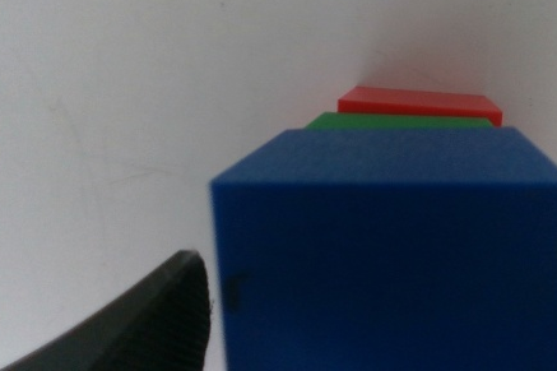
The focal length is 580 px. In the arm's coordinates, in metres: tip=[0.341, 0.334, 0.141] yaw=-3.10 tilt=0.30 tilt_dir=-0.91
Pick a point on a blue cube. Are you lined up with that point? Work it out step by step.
Blue cube: at (394, 246)
Going straight down, the gripper lands at: (379, 294)
Offset right in the image ≈ 0.005 m
Offset up in the image ≈ 0.016 m
Image right, in the arm's axes = (cos(yaw), sin(yaw)) = (cos(-3.10), sin(-3.10)) = (-0.999, -0.042)
Image up, in the arm's axes = (-sin(yaw), cos(yaw)) = (0.042, -0.999)
Move = offset right × image right + offset up × image up = 0.005 × (-0.999, -0.042) + 0.016 × (0.042, -0.999) = (-0.004, -0.016) m
Goal = tip + move = (0.341, 0.334) + (-0.004, -0.016) = (0.337, 0.318) m
Length of the move = √((-0.004)² + (-0.016)²) = 0.016 m
Lined up (within 0.02 m)? 0.016 < 0.02, so yes
